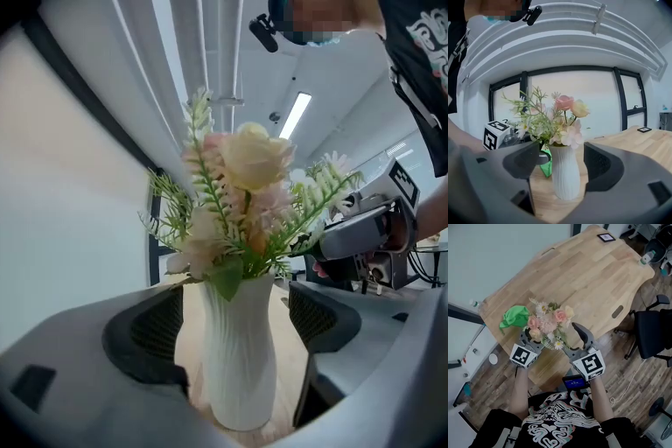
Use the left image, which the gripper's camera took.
[INFO] estimated depth of the spot at <226, 129>: 3.6 feet.
[INFO] the spot at <157, 202> camera distance: 4.4 feet.
[INFO] farther item, the spot at <153, 270> vs the spot at <284, 307>: The spot at <153, 270>.
[INFO] the spot at <272, 123> depth estimate: 7.6 feet.
[INFO] front-most of the spot at <163, 261>, the spot at <286, 107>: The spot at <163, 261>.
